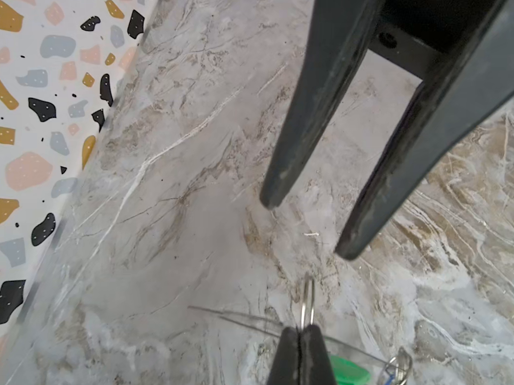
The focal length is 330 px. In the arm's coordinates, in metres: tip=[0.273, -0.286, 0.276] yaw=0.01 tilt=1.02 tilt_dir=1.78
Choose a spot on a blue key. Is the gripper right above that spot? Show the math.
Blue key: at (386, 384)
Where the gripper would land: (379, 361)
Error right in the image ≈ 0.004 m
Error up in the image ≈ -0.017 m
Image right, in the arm's axes = (cos(yaw), sin(yaw)) = (cos(0.01), sin(0.01)) = (1.000, 0.010)
Image up, in the arm's axes = (-sin(yaw), cos(yaw)) = (-0.010, 1.000)
Move = error right × image right + error up × image up = 0.004 × (1.000, 0.010) + (-0.017) × (-0.010, 1.000) = (0.004, -0.017) m
New position = tip + move = (0.273, -0.286) + (0.004, -0.017) = (0.277, -0.303) m
Distance to move = √(0.004² + (-0.017)²) = 0.017 m
Lined up (within 0.02 m)? 0.017 < 0.02, so yes
